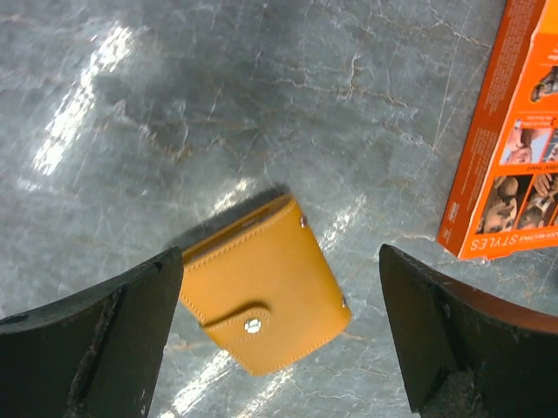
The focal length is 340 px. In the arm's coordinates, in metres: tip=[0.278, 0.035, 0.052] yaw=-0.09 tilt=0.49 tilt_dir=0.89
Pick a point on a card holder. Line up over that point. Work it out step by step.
Card holder: at (260, 289)
Going straight down, the gripper lands at: (261, 220)
Offset right in the image ≈ -0.003 m
Offset up in the image ≈ -0.041 m
Image right, in the arm's axes = (cos(yaw), sin(yaw)) = (cos(-0.09), sin(-0.09)) = (0.996, -0.090)
Image up, in the arm's axes = (-sin(yaw), cos(yaw)) = (0.090, 0.996)
Move = offset right × image right + offset up × image up = -0.003 × (0.996, -0.090) + (-0.041) × (0.090, 0.996) = (-0.007, -0.041) m
Goal = tip + move = (0.278, 0.035) + (-0.007, -0.041) = (0.271, -0.006) m
Length of the move = √((-0.007)² + (-0.041)²) = 0.042 m
Lined up before the move (within 0.02 m)? 0.042 ≥ 0.02, so no
